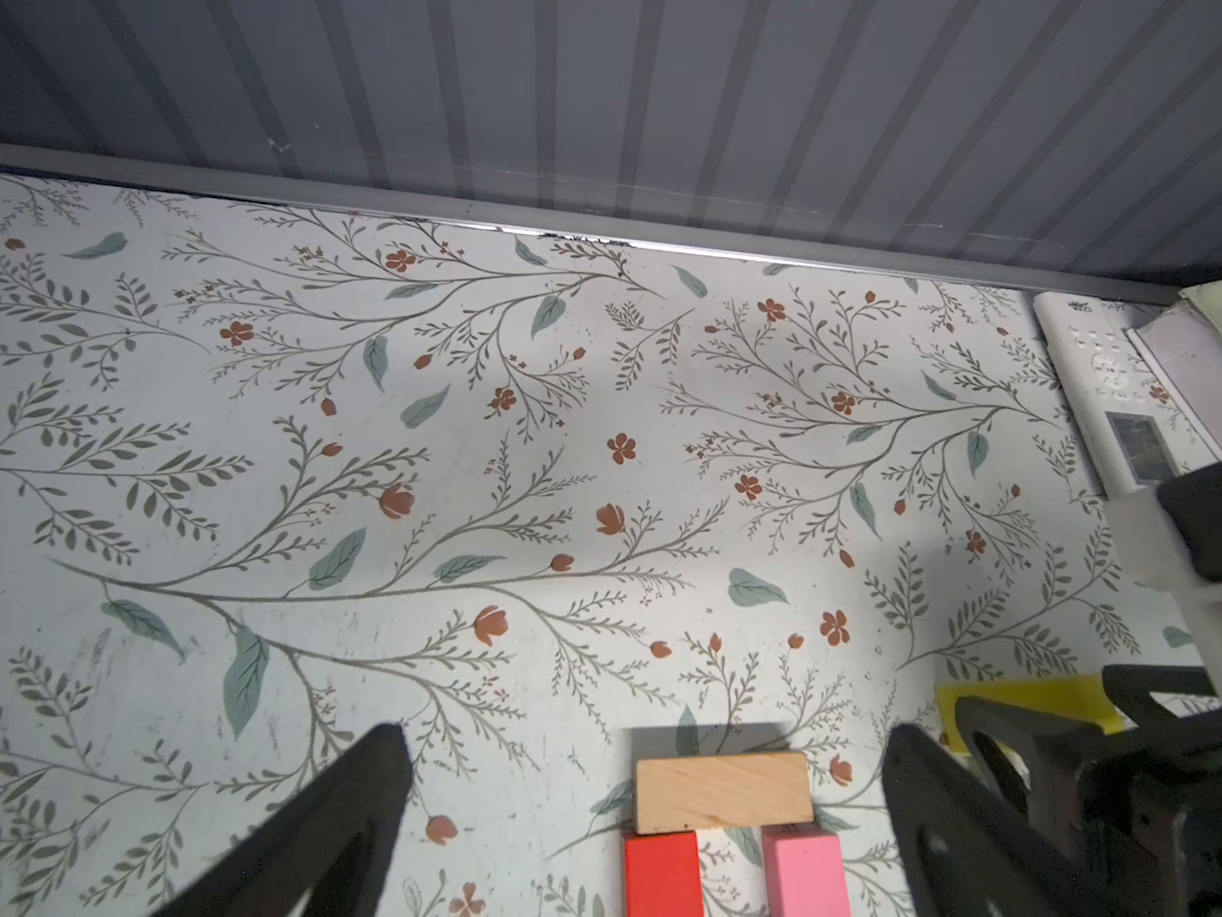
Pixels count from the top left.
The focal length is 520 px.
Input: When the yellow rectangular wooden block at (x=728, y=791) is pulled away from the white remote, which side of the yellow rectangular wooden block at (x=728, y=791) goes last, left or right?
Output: Right.
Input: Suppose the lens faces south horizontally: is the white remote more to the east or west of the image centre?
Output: West.
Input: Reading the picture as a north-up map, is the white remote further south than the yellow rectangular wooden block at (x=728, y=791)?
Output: No.
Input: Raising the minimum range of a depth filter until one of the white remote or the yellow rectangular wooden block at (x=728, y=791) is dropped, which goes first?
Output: The yellow rectangular wooden block.
